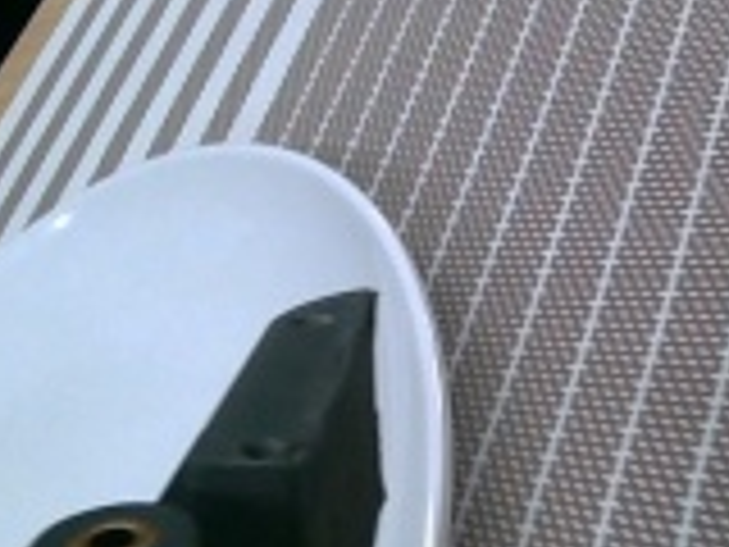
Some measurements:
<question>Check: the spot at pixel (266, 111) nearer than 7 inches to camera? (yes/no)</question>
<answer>no</answer>
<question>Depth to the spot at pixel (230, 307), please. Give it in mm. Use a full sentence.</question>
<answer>From the viewpoint of this photo, the spot at pixel (230, 307) is 218 millimetres away.</answer>
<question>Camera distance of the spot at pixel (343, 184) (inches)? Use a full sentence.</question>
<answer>Relative to the camera, the spot at pixel (343, 184) sits at a depth of 7 inches.</answer>
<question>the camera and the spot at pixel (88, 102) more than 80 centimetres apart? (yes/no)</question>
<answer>no</answer>
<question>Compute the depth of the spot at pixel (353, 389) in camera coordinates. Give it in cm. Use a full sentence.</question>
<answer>The spot at pixel (353, 389) is at a depth of 9 centimetres.</answer>
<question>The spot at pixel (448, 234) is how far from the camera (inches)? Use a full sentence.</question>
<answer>Relative to the camera, the spot at pixel (448, 234) sits at a depth of 8 inches.</answer>
